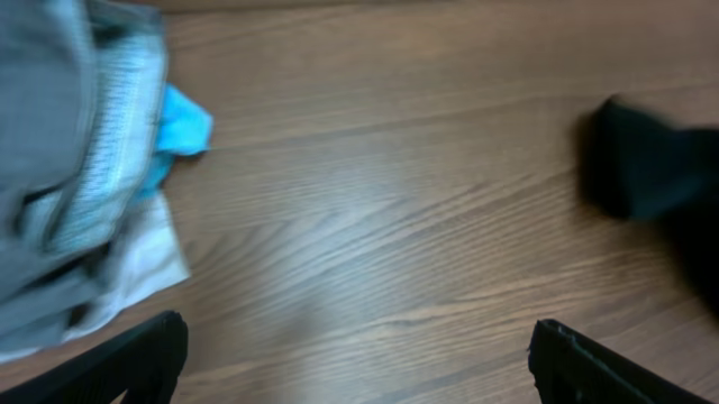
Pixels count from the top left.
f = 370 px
Which is the more faraway one, the spot at (385,92) or the spot at (47,238)?
Answer: spot at (385,92)
camera distance: the spot at (237,118) less than the spot at (490,100)?
Answer: yep
please estimate depth for the spot at (610,83)
[millimeters]
Answer: 519
Which object lies further away from the lens, the spot at (535,110) or the spot at (402,225)?
Answer: spot at (535,110)
How far apart are the spot at (385,92) and the spot at (402,225) in real space, point to point? [millimeters]
Answer: 162
